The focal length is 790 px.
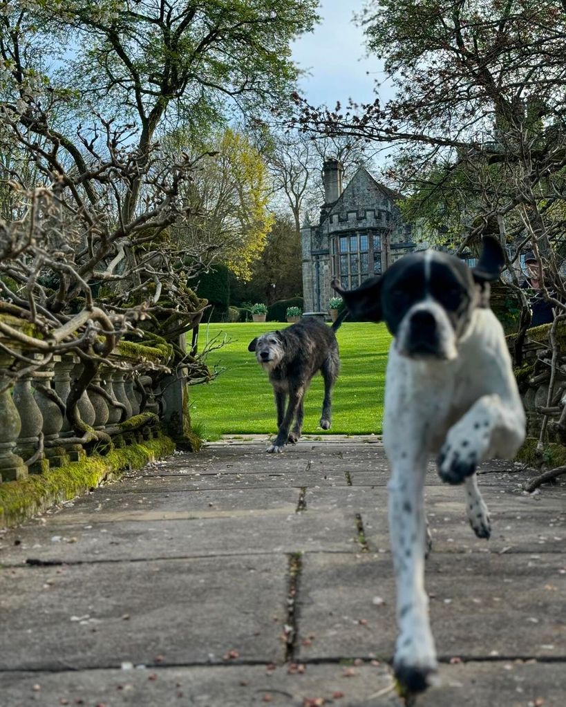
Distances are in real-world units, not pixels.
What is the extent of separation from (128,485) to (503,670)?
450 cm

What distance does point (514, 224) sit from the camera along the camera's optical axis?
37.6ft

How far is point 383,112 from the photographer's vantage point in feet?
35.4

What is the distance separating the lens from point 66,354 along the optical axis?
611 cm

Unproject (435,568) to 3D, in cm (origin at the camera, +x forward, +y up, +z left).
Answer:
(336, -91, -65)

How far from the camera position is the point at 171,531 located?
4.26 meters

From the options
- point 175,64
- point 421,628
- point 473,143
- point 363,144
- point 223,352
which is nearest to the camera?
point 421,628

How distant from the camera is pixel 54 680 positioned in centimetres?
230

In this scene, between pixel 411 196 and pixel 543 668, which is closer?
pixel 543 668

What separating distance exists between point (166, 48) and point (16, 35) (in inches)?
132

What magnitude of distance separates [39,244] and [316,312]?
174 ft

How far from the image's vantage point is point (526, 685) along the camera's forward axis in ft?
7.06

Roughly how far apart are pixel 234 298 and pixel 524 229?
5319cm

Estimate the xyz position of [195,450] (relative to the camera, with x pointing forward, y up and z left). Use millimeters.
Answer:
(10109, -1245, 1121)

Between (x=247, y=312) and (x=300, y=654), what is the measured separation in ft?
181

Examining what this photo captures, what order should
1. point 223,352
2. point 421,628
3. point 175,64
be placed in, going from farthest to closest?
point 223,352, point 175,64, point 421,628

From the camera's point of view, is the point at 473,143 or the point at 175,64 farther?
the point at 175,64

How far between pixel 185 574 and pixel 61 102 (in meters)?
15.2

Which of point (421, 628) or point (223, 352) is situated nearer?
point (421, 628)

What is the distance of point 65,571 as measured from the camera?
346 centimetres

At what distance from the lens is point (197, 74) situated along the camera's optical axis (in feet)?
59.5

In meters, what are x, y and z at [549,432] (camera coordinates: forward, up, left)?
(6.98, -0.70, -2.35)

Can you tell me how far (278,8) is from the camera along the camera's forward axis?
18531mm
